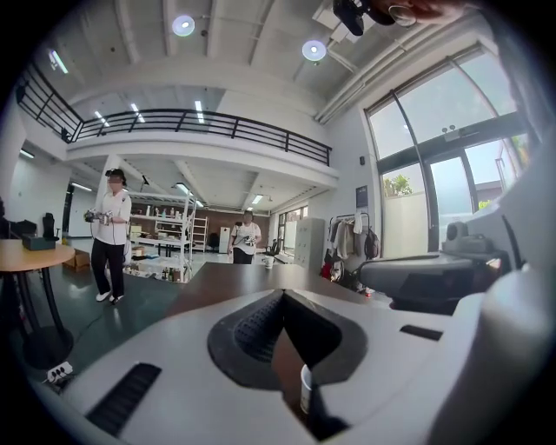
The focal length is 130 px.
deeper of the surface at (308, 241) and the surface at (178, 157): The surface at (308, 241)
farther one between the surface at (276, 122) and the surface at (387, 149): The surface at (276, 122)
depth at the surface at (317, 184): 2.99 meters
the surface at (357, 113) depth value: 2.37 meters
depth reading for the surface at (346, 290): 0.61 meters
real distance the surface at (178, 157) to the surface at (346, 290): 3.08 meters
